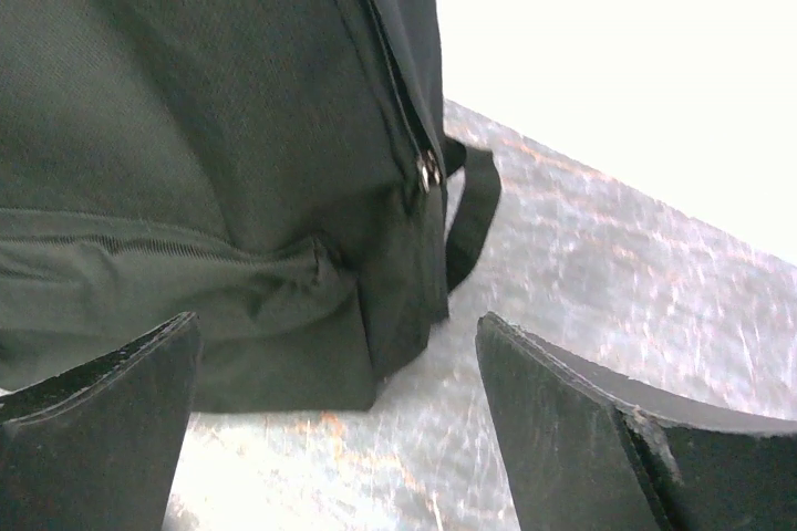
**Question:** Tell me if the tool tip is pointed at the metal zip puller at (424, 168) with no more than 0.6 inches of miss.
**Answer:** no

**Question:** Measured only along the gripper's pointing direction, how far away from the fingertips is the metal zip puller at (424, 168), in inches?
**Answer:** 2.1 inches

